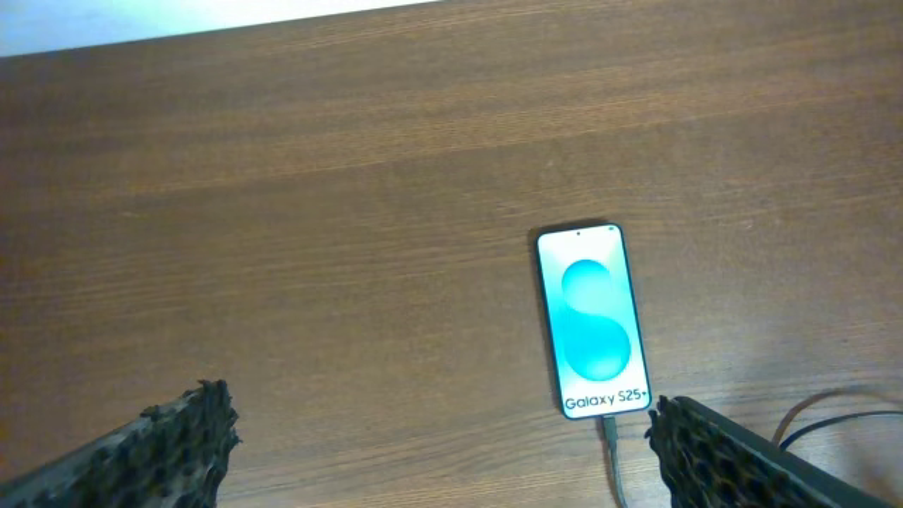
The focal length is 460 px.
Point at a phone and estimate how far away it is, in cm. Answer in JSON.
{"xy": [582, 253], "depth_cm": 39.5}
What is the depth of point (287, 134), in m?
0.419
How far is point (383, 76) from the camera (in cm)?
42.6
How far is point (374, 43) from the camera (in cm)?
43.0
